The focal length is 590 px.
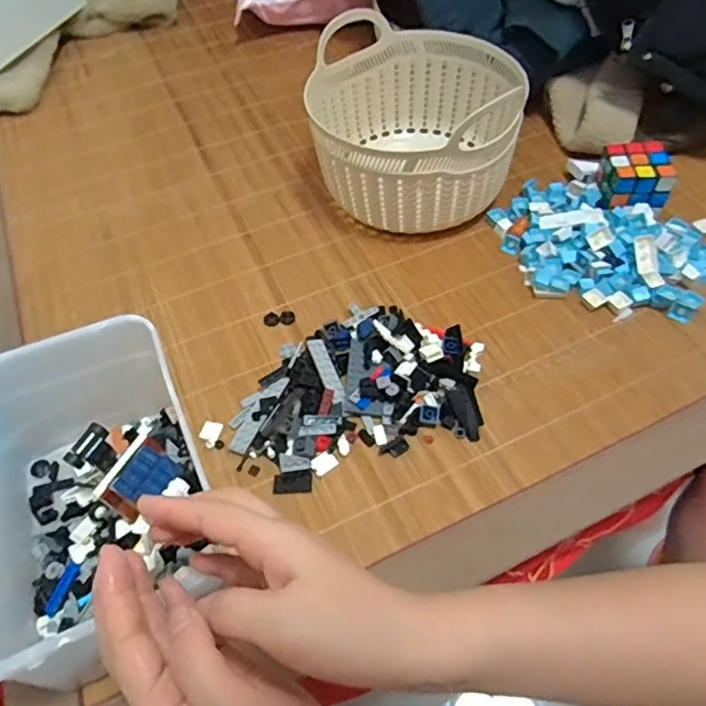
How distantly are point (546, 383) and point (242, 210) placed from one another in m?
0.40

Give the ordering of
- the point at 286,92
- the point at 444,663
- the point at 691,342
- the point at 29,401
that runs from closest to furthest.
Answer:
the point at 444,663 < the point at 29,401 < the point at 691,342 < the point at 286,92

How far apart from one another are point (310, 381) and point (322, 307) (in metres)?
0.10

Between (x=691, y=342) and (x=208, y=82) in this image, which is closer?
(x=691, y=342)

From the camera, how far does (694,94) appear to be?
65.5 cm

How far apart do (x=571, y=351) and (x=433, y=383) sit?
13.7 cm

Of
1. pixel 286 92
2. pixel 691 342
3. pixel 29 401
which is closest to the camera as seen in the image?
pixel 29 401

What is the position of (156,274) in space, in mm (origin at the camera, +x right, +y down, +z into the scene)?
(-212, -84, 644)

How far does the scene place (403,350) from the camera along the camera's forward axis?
54.7cm

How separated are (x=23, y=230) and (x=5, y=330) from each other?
6.33 inches

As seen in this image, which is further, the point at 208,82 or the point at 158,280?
the point at 208,82

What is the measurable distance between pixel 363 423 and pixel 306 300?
0.16m

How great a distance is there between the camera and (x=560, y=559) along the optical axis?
20.47 inches

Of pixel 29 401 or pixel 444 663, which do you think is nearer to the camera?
pixel 444 663

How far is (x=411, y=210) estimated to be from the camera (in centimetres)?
60.3

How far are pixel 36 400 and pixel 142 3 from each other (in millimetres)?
759

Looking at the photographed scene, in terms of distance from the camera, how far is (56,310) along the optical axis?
62.2cm

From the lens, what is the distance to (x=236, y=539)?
0.28m

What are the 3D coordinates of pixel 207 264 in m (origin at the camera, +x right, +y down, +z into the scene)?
(-0.157, -0.096, 0.645)

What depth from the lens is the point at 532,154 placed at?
0.72m

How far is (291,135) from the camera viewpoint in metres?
0.77

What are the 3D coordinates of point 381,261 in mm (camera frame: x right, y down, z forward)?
(31, -99, 634)

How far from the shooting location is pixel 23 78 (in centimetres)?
85.8
